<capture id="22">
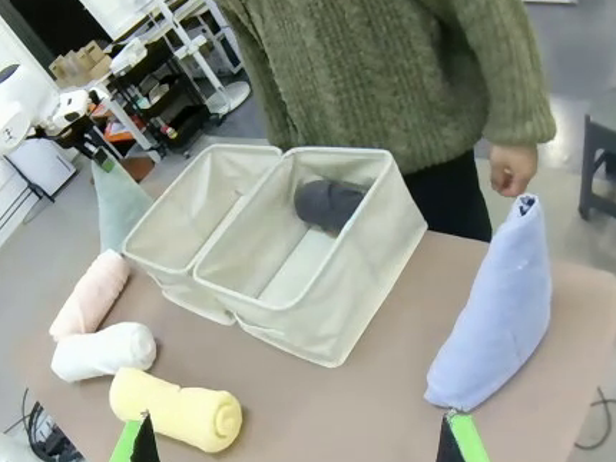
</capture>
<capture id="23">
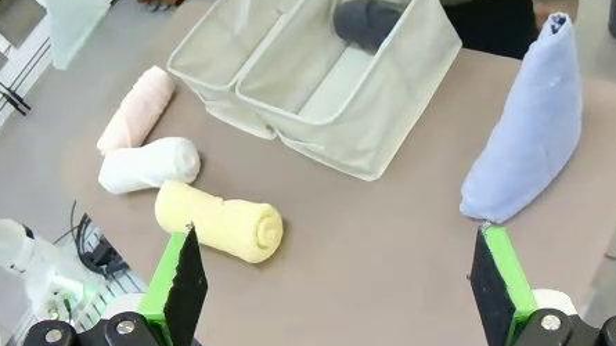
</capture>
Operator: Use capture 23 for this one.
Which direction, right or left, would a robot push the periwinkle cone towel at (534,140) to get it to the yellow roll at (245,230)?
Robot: left
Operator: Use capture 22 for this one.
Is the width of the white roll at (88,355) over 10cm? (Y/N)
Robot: N
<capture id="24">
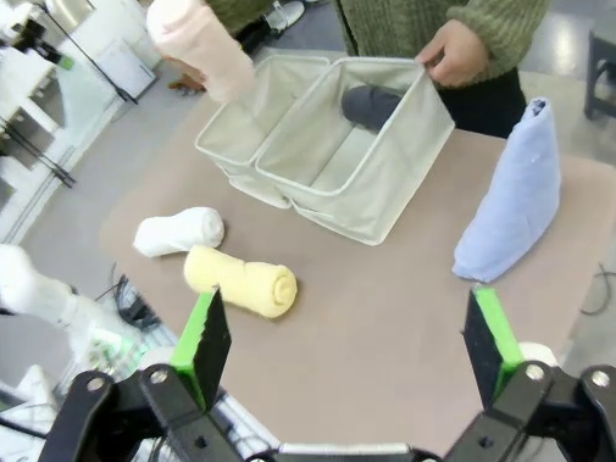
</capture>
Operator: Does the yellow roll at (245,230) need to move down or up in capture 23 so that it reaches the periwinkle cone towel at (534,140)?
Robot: up
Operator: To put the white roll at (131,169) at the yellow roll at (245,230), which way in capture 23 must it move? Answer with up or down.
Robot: down
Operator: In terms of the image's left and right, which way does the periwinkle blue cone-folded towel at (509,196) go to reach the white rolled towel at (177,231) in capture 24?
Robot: left
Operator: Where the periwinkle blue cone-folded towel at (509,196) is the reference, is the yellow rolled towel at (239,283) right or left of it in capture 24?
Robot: left
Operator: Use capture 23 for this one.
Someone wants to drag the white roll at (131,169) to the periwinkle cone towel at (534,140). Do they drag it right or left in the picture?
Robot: right
